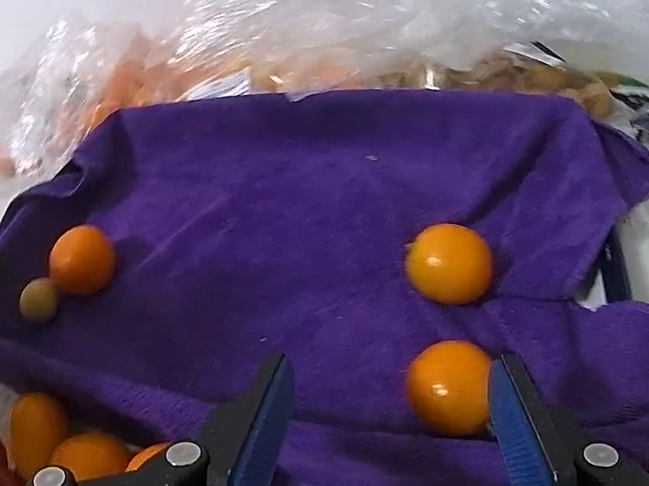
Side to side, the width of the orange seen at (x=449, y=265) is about 3.5 cm.
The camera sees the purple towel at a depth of 24.5 cm.
